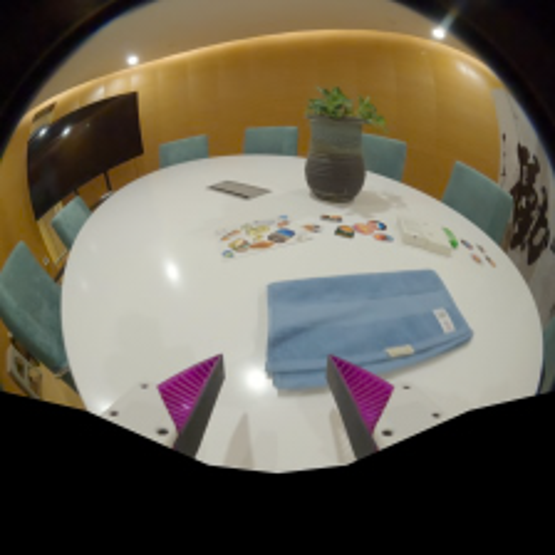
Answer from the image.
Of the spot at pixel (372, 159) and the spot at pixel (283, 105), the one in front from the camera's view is the spot at pixel (372, 159).
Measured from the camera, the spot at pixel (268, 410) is 0.22 m away.
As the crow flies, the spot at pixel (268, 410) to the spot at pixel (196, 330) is 0.16 m.
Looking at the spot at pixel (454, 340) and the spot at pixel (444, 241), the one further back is the spot at pixel (444, 241).
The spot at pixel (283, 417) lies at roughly 0.21 m from the camera.
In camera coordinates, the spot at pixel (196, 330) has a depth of 0.31 m.
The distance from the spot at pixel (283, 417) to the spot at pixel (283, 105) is 3.33 m.
